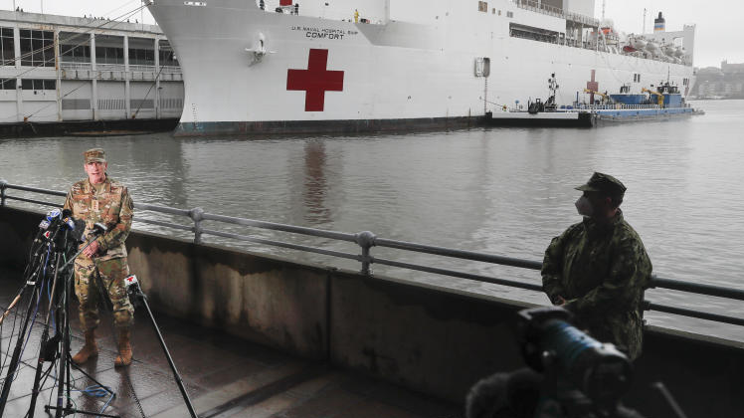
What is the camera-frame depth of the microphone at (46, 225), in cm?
346.7
